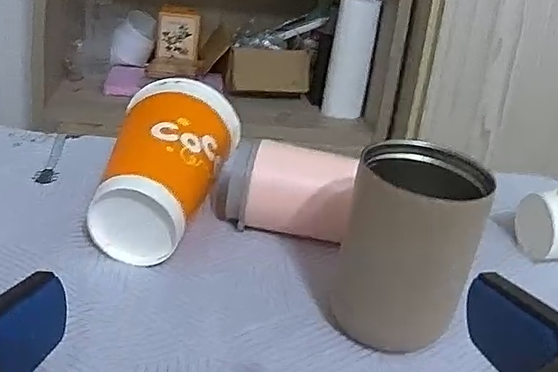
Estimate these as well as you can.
Input: Suppose two grippers wait at opposite side edges of the image. Which one, left or right, has the shorter reach to the orange paper cup at pixel (164, 172)?
[A] left
[B] right
Output: [A]
Input: To slide the pink cup at pixel (294, 188) horizontally in the image until it touches the taupe metal cup at pixel (407, 242), which way does the pink cup at pixel (294, 188) move, left or right?
[A] right
[B] left
Output: [A]
Input: After spinning the image half a turn, is the orange paper cup at pixel (164, 172) on the left-hand side?
[A] no
[B] yes
Output: [A]
Input: In standard pixel coordinates, does the taupe metal cup at pixel (407, 242) have a larger x-coordinate than the pink cup at pixel (294, 188)?
[A] no
[B] yes
Output: [B]
